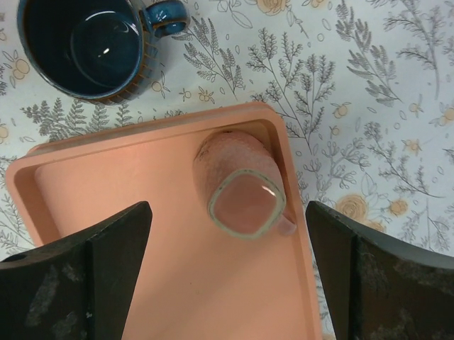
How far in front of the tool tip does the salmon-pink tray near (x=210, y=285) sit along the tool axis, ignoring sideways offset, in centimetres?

Close to 1.4 cm.

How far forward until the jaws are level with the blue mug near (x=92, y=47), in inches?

Approximately 5.5 in.

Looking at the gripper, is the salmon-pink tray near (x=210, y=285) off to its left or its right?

Left, judging by the image.

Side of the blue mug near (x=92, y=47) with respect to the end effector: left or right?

Left, no doubt.

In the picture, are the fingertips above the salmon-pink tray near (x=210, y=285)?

Yes.

